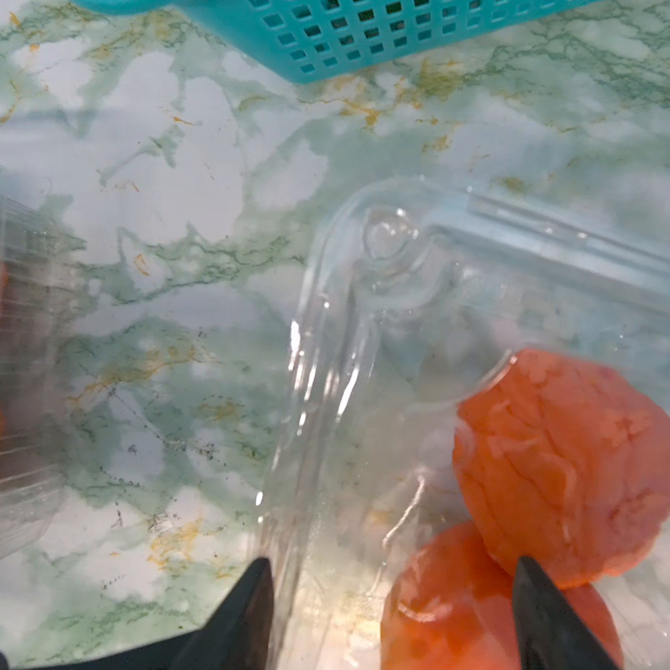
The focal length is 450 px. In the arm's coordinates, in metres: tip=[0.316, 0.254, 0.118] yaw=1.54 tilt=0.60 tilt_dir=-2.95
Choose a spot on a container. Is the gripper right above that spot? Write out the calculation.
Container: at (446, 278)
Where the gripper would land: (416, 479)
Error right in the picture ≈ 0.014 m
Error up in the picture ≈ 0.084 m
Picture right, in the arm's axes = (cos(yaw), sin(yaw)) = (cos(1.54), sin(1.54)) = (0.031, 1.000)
Picture up, in the arm's axes = (-sin(yaw), cos(yaw)) = (-1.000, 0.031)
Move = error right × picture right + error up × picture up = 0.014 × (0.031, 1.000) + 0.084 × (-1.000, 0.031) = (-0.084, 0.017) m
Goal = tip + move = (0.316, 0.254) + (-0.084, 0.017) = (0.232, 0.271) m
Length of the move = √((-0.084)² + 0.017²) = 0.086 m
Lined up (within 0.02 m)? 0.086 ≥ 0.02, so no
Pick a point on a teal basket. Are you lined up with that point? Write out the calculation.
Teal basket: at (325, 5)
Where the gripper would land: (416, 479)
Error right in the picture ≈ -0.029 m
Error up in the picture ≈ 0.166 m
Picture right, in the arm's axes = (cos(yaw), sin(yaw)) = (cos(1.54), sin(1.54)) = (0.031, 1.000)
Picture up, in the arm's axes = (-sin(yaw), cos(yaw)) = (-1.000, 0.031)
Move = error right × picture right + error up × picture up = -0.029 × (0.031, 1.000) + 0.166 × (-1.000, 0.031) = (-0.167, -0.024) m
Goal = tip + move = (0.316, 0.254) + (-0.167, -0.024) = (0.149, 0.230) m
Length of the move = √((-0.167)² + (-0.024)²) = 0.169 m
Lined up (within 0.02 m)? 0.169 ≥ 0.02, so no
